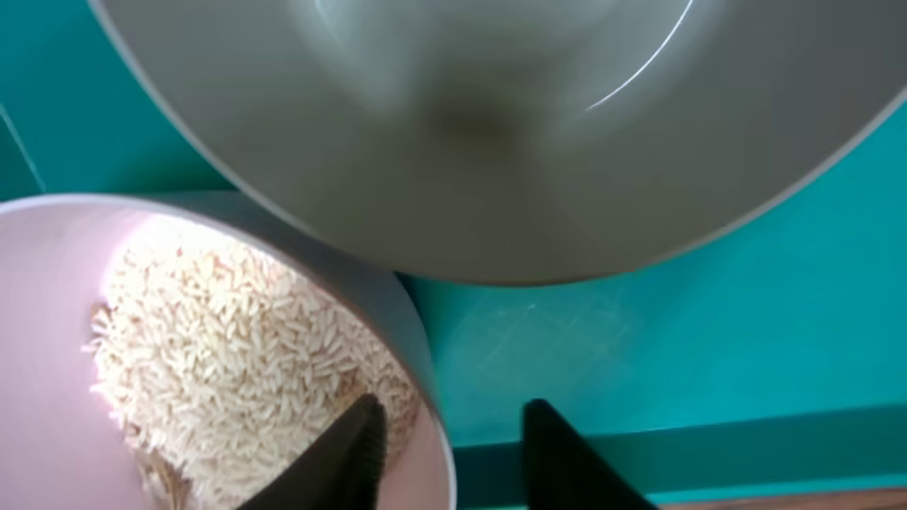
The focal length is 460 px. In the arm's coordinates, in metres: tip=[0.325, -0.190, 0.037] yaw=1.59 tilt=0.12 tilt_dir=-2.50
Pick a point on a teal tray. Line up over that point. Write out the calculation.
Teal tray: at (716, 360)
Spot straight below the gripper: (461, 323)
Gap right in the image: about 0.074 m
Gap up in the image: about -0.009 m
Image right, in the arm's axes = (cos(yaw), sin(yaw)) = (cos(1.59), sin(1.59)) = (-0.019, 1.000)
Image up, in the arm's axes = (-sin(yaw), cos(yaw)) = (-1.000, -0.019)
Move = gap right * image right + gap up * image up = 0.074 * (-0.019, 1.000) + (-0.009) * (-1.000, -0.019) = (0.008, 0.074) m
Target = tip + move = (0.325, -0.190) + (0.008, 0.074) = (0.333, -0.116) m
Distance to move = sqrt(0.008^2 + 0.074^2) = 0.074 m
Lined up before moving (within 0.02 m)? 0.074 >= 0.02, so no
